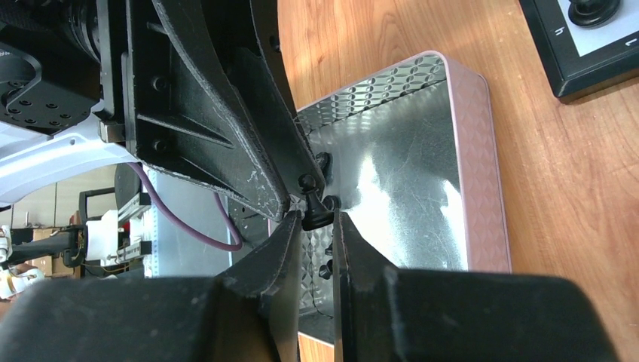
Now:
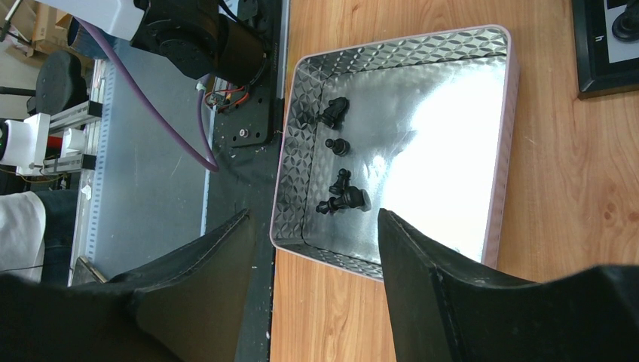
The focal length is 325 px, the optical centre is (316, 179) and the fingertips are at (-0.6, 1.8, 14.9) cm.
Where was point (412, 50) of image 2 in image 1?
[367, 92]
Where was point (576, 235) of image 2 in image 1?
[609, 278]
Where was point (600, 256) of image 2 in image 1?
out of view
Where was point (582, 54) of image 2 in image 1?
[545, 53]
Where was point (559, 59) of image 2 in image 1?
[528, 62]
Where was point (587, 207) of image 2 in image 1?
[613, 238]
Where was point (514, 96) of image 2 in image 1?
[482, 118]
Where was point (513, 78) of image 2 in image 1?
[471, 98]
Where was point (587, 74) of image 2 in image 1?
[557, 75]
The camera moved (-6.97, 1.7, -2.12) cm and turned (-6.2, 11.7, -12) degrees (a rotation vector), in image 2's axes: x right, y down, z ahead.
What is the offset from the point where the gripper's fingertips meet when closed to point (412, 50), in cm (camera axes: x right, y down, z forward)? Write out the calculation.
Same point in image 1: (367, 92)
Lens distortion: small
Corrected for the turn = (367, 92) rotated by (6.2, -11.7, 12) degrees = (322, 61)
Disparity in x = 322 − 412 = -90 px
Pixels from centre = 322 − 316 = 6 px
Depth = (focal length × move right − pixels from centre × move ahead) / disparity = (325 × (-6.97) − 6 × (-2.12)) / (-90) = (-2265.25 − (-12.72)) / (-90) = -2252.53 / (-90) = 25.0 cm
Right of the camera ≈ 7.5 cm
Down from the camera ≈ -10.1 cm
From the fingertips = (right, down, depth) − fingertips = (7.5, -10.1, 25.0) − (-0.6, 1.8, 14.9) = (8.1, -11.9, 10.1) cm
Is that point where the fingertips would close? no
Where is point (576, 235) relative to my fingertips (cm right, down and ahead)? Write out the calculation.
Same point in image 1: (609, 278)
Lens distortion: small
Corrected for the turn = (609, 278) rotated by (6.2, -11.7, 12) degrees = (482, 273)
Disparity in x = 482 − 576 = -94 px
Pixels from centre = 482 − 316 = 166 px
Depth = (focal length × move right − pixels from centre × move ahead) / disparity = (325 × (-6.97) − 166 × (-2.12)) / (-94) = (-2265.25 − (-351.92)) / (-94) = -1913.33 / (-94) = 20.4 cm
Right of the camera ≈ 16.6 cm
Down from the camera ≈ 3.6 cm
From the fingertips = (right, down, depth) − fingertips = (16.6, 3.6, 20.4) − (-0.6, 1.8, 14.9) = (17.2, 1.8, 5.5) cm
Is that point where the fingertips would close? no
